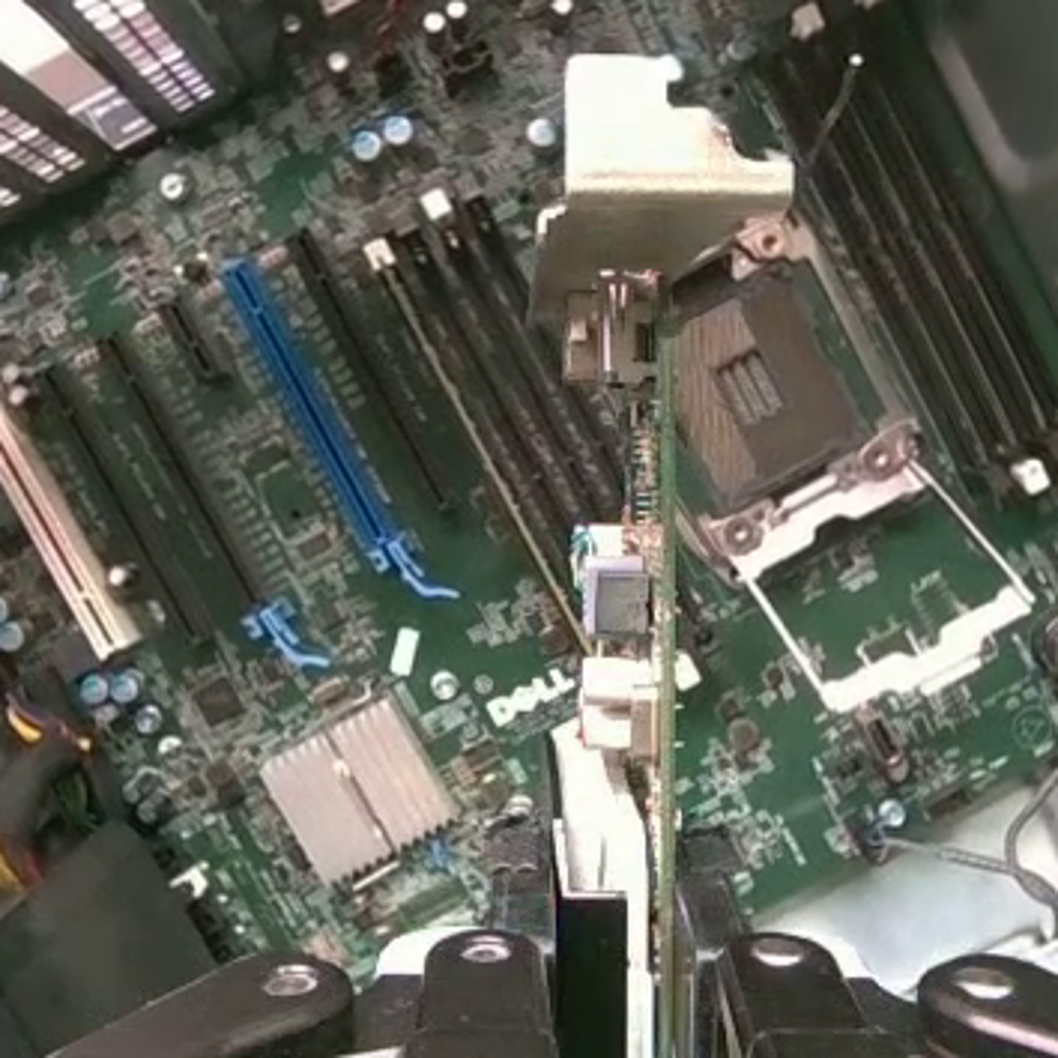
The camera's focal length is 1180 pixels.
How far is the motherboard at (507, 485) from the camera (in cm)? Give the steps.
Physical size ≈ 30.3 cm
Edges: (97, 724), (994, 203)
Size in pixels = sqrt((994 - 97)^2 + (724 - 203)^2) = 1037 px
Depth = focal length * physical size / size in pixels = 1180 * 30.3 / 1037 = 34.5 cm
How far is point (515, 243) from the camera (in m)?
0.342
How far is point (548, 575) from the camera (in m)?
0.345
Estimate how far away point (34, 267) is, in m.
0.339
